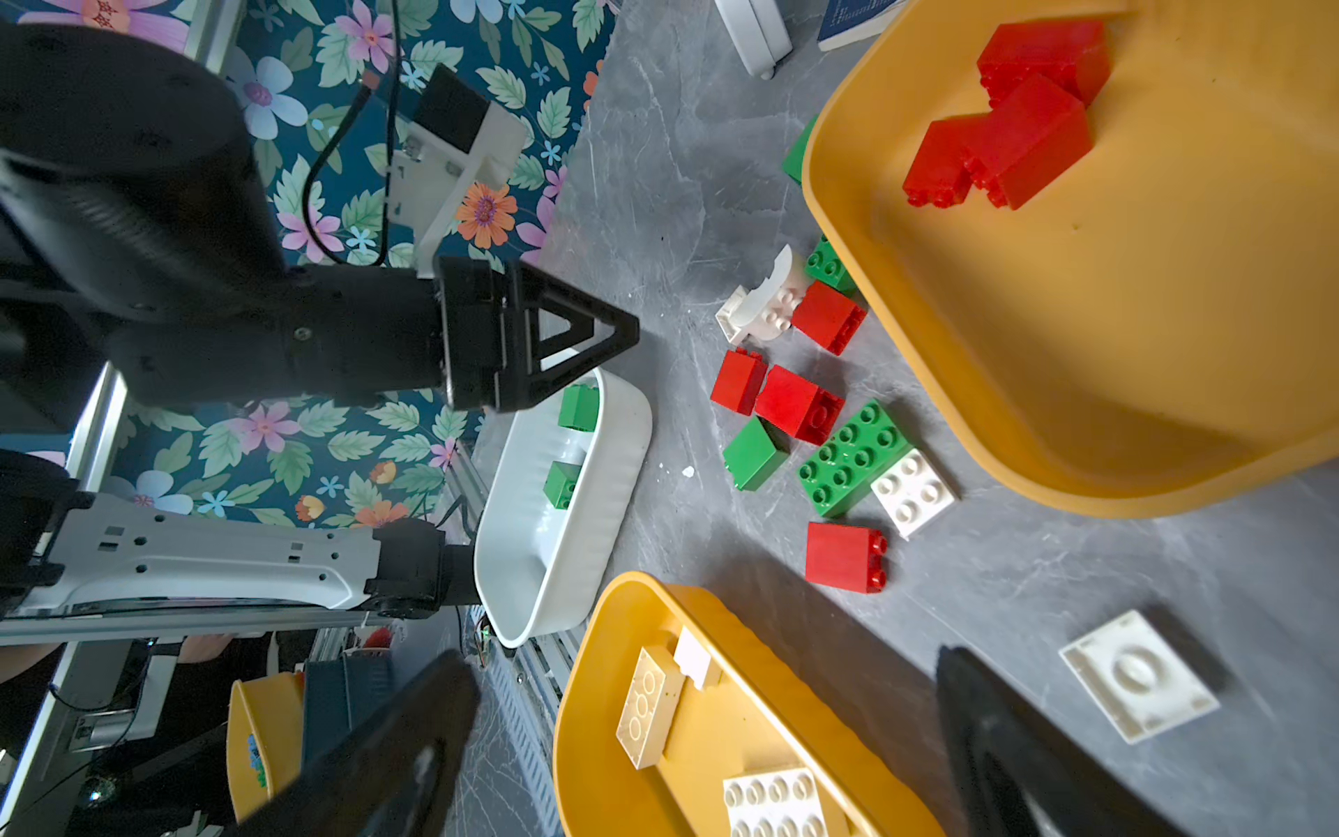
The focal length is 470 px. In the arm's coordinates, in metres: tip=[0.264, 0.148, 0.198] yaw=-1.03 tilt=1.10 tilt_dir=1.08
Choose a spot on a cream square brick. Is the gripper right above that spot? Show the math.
Cream square brick: pixel (1137, 674)
Going straight down, the gripper lands at: (980, 638)
Offset right in the image ≈ 0.054 m
Offset up in the image ≈ -0.010 m
Image right, in the arm's axes = (cos(yaw), sin(yaw)) = (cos(-1.03), sin(-1.03)) = (0.515, -0.857)
Image up, in the arm's axes = (-sin(yaw), cos(yaw)) = (0.857, 0.515)
Move = offset right × image right + offset up × image up = 0.054 × (0.515, -0.857) + (-0.010) × (0.857, 0.515) = (0.019, -0.051) m
New position = tip + move = (0.264, 0.148) + (0.019, -0.051) = (0.283, 0.097) m
Distance to move = √(0.019² + (-0.051)²) = 0.054 m
Lined up (within 0.02 m)? 0.054 ≥ 0.02, so no
